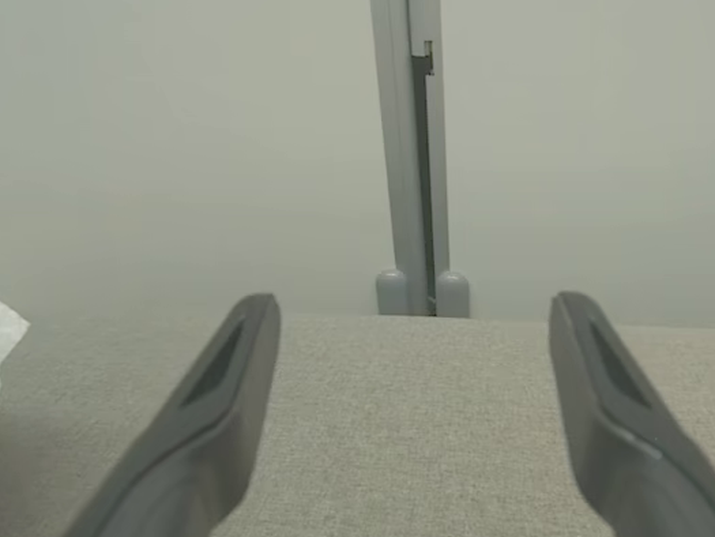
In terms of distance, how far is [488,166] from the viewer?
0.716m

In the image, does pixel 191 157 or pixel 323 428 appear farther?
pixel 191 157

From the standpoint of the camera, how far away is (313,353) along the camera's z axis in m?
0.436

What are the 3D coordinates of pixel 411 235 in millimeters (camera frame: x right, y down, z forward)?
(63, -39, 782)

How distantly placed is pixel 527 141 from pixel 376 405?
415mm

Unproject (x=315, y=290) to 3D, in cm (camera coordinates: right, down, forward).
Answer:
(-5.3, 2.7, 84.2)

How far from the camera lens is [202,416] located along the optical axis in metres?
0.082

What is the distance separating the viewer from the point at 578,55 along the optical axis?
2.100 ft

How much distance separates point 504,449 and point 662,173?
455 mm

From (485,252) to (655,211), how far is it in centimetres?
18.9

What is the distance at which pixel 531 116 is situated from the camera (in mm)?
679

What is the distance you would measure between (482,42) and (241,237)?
0.368 metres

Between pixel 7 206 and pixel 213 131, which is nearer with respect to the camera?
pixel 213 131

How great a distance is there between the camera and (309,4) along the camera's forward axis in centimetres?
68.4

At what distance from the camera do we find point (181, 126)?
0.780 metres

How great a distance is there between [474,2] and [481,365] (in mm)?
401

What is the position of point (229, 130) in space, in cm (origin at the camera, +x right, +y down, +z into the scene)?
(-14.5, -15.7, 76.9)

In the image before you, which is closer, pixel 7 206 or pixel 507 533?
pixel 507 533

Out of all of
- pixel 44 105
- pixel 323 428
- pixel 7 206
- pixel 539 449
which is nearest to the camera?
pixel 539 449

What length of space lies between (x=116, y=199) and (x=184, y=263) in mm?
112

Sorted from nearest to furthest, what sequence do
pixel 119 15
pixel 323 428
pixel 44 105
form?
pixel 323 428, pixel 119 15, pixel 44 105

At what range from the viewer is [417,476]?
319mm

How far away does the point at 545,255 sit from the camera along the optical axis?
0.746 metres
